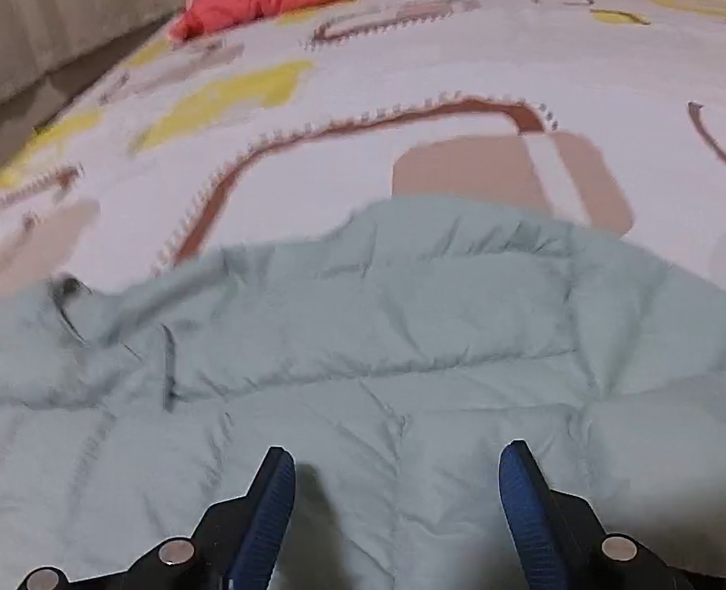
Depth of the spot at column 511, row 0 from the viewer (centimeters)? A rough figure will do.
roughly 63 cm
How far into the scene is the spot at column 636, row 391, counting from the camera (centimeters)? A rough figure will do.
roughly 14 cm
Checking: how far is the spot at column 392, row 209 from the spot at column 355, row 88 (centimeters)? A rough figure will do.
roughly 26 cm
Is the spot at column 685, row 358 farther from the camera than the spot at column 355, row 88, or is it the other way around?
the spot at column 355, row 88
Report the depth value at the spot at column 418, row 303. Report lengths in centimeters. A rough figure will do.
roughly 18 cm
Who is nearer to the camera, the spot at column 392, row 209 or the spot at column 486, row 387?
the spot at column 486, row 387
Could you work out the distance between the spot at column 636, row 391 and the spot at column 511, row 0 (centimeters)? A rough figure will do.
roughly 72 cm
